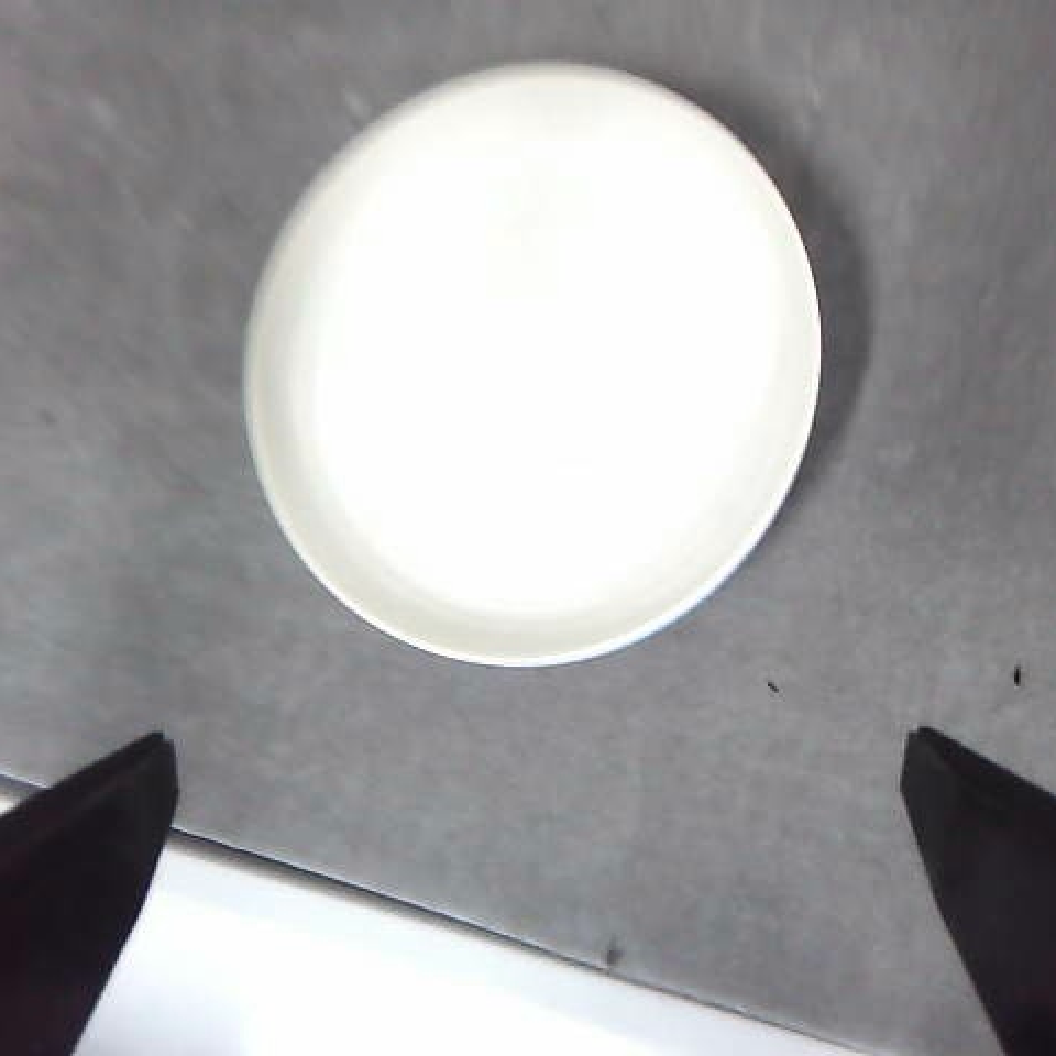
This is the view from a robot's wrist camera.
how wide would u say the white plate is
Give it in mm. -> approx. 214 mm
What's the camera depth reading for the white plate, in mm? -> approx. 363 mm
